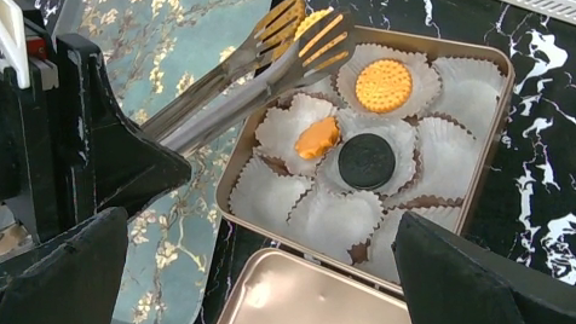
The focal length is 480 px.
**Placing a thin print of this photo face up on a lightbox and looking down, which side would the orange cookie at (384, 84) appear on: right or left? Answer in JSON.**
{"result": "right"}

**To get the orange cookie out of the picture by the longest sideways route, do I slide it right or left? Answer in JSON.**
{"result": "left"}

